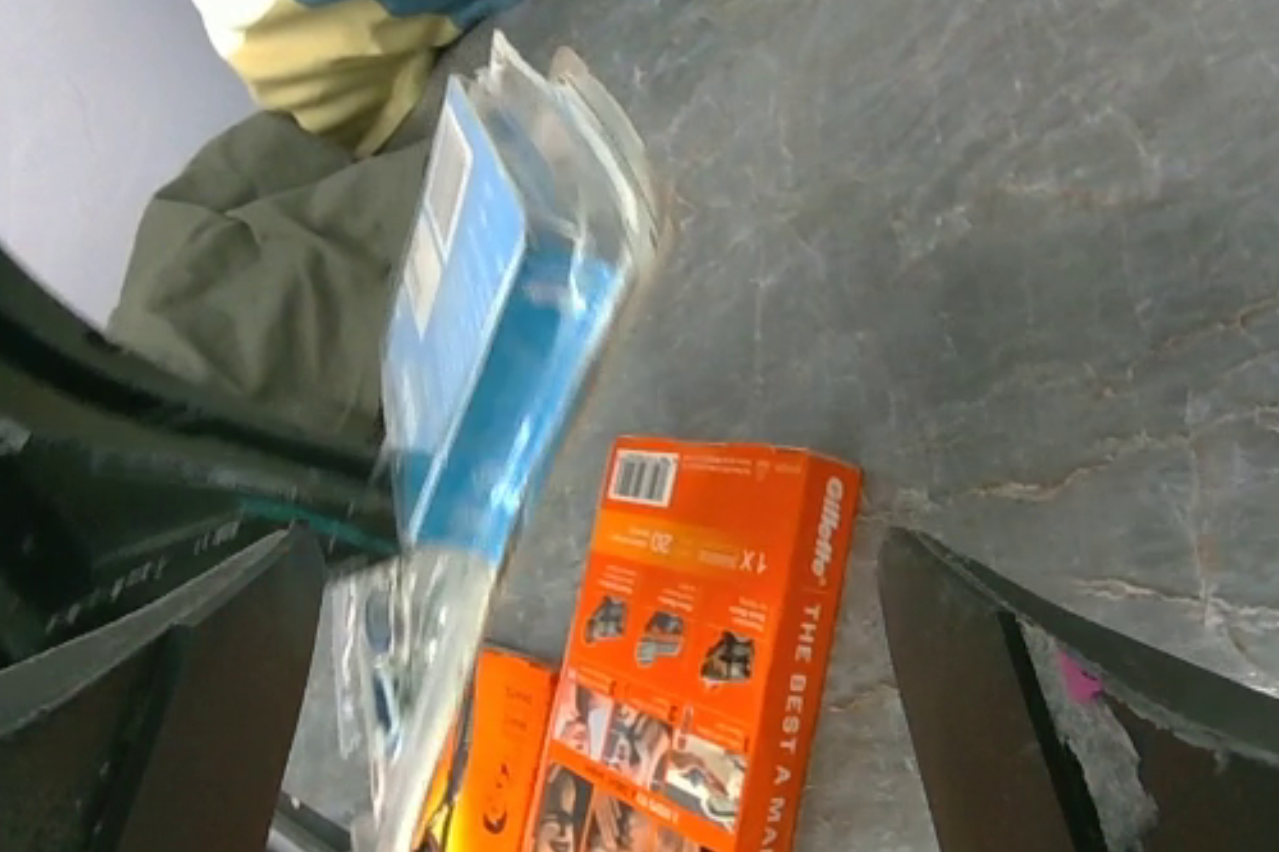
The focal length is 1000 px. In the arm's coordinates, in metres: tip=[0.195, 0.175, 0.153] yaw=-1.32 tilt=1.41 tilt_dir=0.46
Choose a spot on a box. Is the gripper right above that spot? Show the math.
Box: pixel (671, 781)
Spot straight below the gripper: (1111, 662)
Error right in the picture: about -0.126 m
Error up in the picture: about -0.017 m
Picture right, in the arm's axes = (cos(yaw), sin(yaw)) = (cos(-1.32), sin(-1.32)) = (0.248, -0.969)
Picture up, in the arm's axes = (-sin(yaw), cos(yaw)) = (0.969, 0.248)
Move = error right * picture right + error up * picture up = -0.126 * (0.248, -0.969) + (-0.017) * (0.969, 0.248) = (-0.048, 0.118) m
Goal = tip + move = (0.195, 0.175) + (-0.048, 0.118) = (0.147, 0.293) m
Length of the move = sqrt((-0.048)^2 + 0.118^2) = 0.127 m
Lined up (within 0.02 m)? 0.127 >= 0.02, so no
